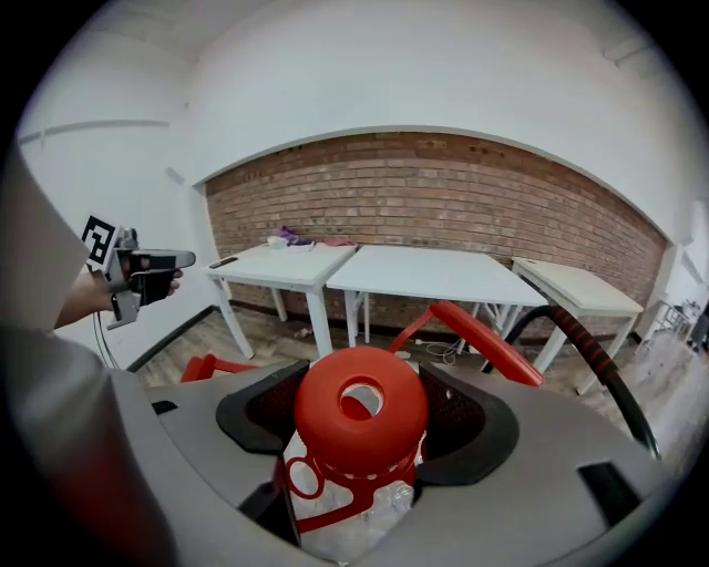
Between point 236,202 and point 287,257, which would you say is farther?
point 236,202

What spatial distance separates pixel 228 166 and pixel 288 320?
1.455m

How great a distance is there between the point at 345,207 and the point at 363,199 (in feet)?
0.434

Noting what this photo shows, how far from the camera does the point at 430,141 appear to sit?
0.733 metres

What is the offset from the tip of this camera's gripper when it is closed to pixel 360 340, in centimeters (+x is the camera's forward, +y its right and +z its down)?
(120.4, -0.1, 40.8)

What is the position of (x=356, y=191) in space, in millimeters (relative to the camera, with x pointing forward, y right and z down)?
(958, -34, -570)

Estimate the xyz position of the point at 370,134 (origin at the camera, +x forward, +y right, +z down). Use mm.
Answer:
(791, 52, -871)

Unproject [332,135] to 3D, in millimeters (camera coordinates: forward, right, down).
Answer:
(766, -163, -840)

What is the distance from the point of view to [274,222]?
117.9cm

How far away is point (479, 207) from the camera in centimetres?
81.5

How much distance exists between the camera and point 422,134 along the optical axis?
727 mm

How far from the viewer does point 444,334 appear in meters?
1.216

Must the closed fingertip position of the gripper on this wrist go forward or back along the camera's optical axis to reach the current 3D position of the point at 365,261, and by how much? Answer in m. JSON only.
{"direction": "forward", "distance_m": 0.665}

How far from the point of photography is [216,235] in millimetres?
1405

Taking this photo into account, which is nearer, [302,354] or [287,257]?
[287,257]

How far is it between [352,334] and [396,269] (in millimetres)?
391

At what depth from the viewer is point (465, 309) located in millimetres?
1090

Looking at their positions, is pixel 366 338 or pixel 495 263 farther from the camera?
pixel 366 338

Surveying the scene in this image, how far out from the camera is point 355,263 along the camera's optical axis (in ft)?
2.478

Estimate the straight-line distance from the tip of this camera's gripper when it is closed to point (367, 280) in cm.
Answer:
47.5

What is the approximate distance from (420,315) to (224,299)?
1.353 metres

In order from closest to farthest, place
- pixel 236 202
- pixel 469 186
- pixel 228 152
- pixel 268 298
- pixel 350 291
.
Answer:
pixel 350 291 < pixel 469 186 < pixel 228 152 < pixel 236 202 < pixel 268 298

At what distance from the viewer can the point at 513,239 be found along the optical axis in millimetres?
819

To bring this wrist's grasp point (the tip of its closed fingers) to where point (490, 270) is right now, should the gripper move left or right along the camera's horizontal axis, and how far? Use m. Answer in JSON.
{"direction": "right", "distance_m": 0.591}

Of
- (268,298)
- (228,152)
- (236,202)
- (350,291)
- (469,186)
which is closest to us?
(350,291)

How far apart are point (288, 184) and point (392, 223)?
2.562ft

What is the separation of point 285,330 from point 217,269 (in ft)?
2.808
